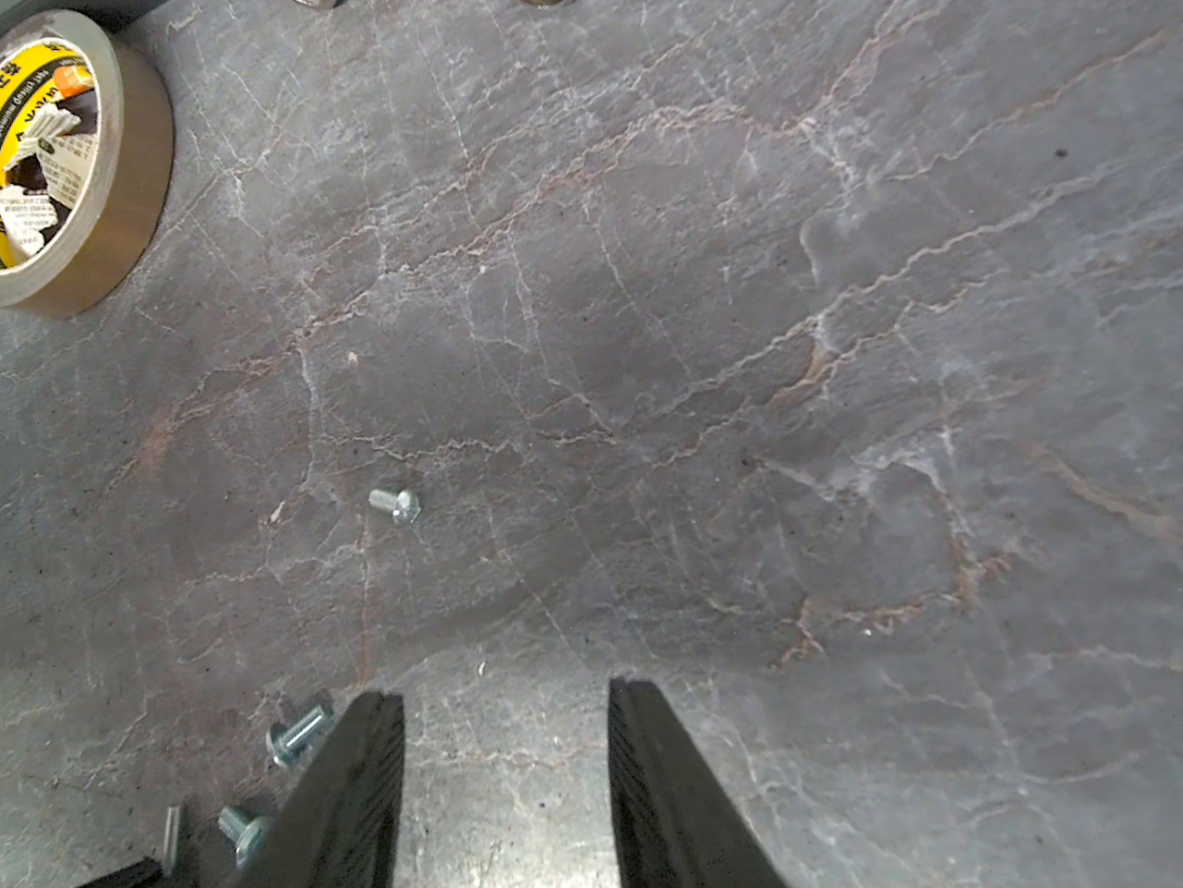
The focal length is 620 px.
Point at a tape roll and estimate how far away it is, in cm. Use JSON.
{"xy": [53, 270], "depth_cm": 20.6}
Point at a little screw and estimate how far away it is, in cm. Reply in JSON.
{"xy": [237, 832], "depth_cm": 17.0}
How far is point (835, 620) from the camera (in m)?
0.13
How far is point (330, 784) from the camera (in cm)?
7.5
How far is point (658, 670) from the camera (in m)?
0.14
